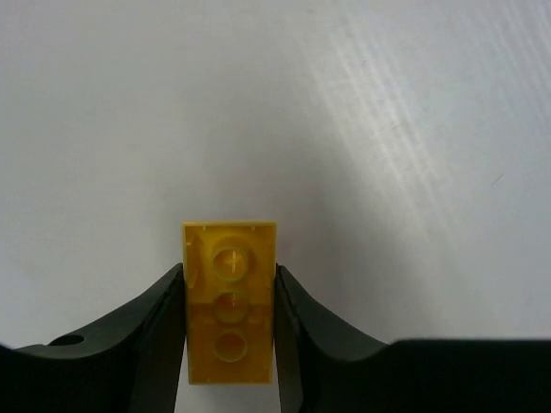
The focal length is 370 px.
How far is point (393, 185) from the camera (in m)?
0.173
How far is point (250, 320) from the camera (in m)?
0.132
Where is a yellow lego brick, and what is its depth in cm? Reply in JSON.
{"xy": [229, 255], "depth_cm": 13.0}
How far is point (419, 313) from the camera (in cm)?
17.9
